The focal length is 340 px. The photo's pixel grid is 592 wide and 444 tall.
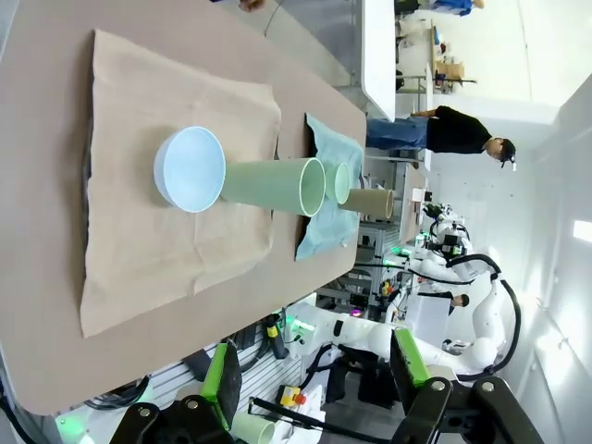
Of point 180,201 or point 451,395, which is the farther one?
point 180,201

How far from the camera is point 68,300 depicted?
1.090 ft

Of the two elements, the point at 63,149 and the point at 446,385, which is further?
the point at 63,149

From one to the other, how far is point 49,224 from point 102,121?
0.130m

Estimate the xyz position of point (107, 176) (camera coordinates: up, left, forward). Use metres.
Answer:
(0.061, 0.212, 0.347)

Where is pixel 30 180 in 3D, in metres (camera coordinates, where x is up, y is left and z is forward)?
(0.051, 0.275, 0.277)

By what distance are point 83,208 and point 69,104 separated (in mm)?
122

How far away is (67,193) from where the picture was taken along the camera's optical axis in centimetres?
32.4

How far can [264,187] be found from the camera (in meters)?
0.477

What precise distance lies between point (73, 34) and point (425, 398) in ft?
1.437

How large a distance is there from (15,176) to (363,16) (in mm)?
1240

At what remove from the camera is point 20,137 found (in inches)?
10.06

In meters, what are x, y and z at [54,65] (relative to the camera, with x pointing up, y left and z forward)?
(0.177, 0.256, 0.268)

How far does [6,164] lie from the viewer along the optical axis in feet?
0.804

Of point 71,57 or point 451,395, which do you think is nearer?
point 451,395

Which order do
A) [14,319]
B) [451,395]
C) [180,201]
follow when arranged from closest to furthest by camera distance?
[451,395] → [14,319] → [180,201]

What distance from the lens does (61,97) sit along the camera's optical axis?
0.290 meters

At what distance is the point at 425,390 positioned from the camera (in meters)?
0.089

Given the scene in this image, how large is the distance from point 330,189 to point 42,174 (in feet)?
2.299

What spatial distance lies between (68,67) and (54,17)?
0.221 feet

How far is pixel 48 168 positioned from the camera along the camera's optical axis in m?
0.296

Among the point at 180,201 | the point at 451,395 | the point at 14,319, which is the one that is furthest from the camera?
the point at 180,201

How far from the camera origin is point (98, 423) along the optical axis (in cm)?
44.5
